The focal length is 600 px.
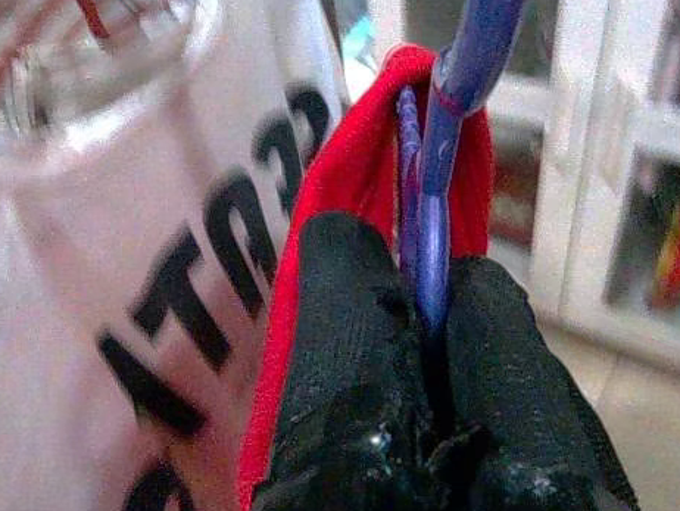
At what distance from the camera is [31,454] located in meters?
0.254

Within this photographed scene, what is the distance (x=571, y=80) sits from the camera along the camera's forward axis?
2.335 ft

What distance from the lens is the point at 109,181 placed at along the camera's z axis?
26.5 cm

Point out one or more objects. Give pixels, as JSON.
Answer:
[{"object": "blue hanger", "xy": [480, 2]}]

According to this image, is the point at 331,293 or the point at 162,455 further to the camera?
the point at 162,455

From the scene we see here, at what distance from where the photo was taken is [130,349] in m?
0.294

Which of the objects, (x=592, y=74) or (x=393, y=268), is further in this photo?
(x=592, y=74)

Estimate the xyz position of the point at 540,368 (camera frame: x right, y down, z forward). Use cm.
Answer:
(2.3, 1.3, 6.7)

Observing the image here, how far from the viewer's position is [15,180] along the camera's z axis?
0.748ft

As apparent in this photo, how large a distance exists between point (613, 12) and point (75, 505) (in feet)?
2.226

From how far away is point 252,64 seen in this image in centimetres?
36.1

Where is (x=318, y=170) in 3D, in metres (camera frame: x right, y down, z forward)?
(-0.004, -0.018, 0.124)

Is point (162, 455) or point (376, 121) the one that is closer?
point (376, 121)

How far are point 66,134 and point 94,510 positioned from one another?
17.1cm

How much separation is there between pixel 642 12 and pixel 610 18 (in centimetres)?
3.5

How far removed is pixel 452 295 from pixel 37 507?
248mm

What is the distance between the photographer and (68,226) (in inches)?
9.89

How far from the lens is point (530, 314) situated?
7.9 cm
